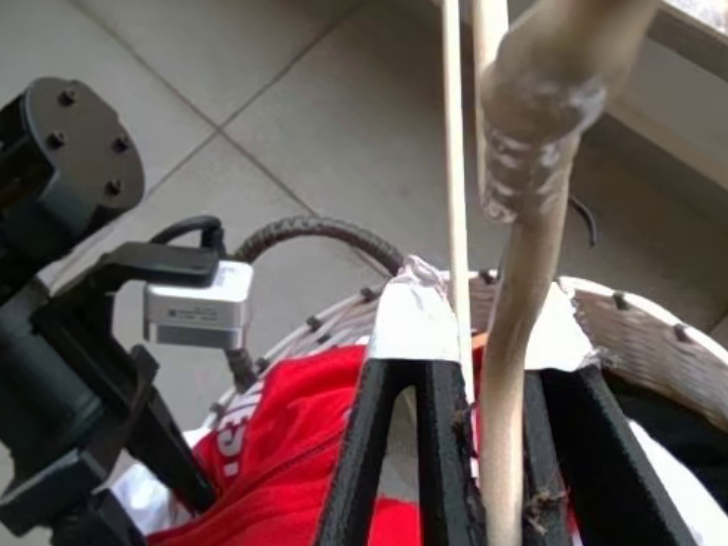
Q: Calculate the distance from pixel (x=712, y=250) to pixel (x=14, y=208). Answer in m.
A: approximately 0.68m
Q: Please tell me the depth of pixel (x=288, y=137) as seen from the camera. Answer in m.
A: approximately 1.11m
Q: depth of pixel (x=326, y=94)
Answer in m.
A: approximately 1.12m
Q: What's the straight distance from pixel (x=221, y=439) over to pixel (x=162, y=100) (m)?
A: approximately 0.80m
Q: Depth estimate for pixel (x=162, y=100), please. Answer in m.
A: approximately 1.21m
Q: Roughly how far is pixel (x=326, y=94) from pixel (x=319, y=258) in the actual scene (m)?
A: approximately 0.22m
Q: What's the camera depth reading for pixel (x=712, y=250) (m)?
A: approximately 0.87m
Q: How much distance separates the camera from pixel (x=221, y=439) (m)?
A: approximately 0.49m
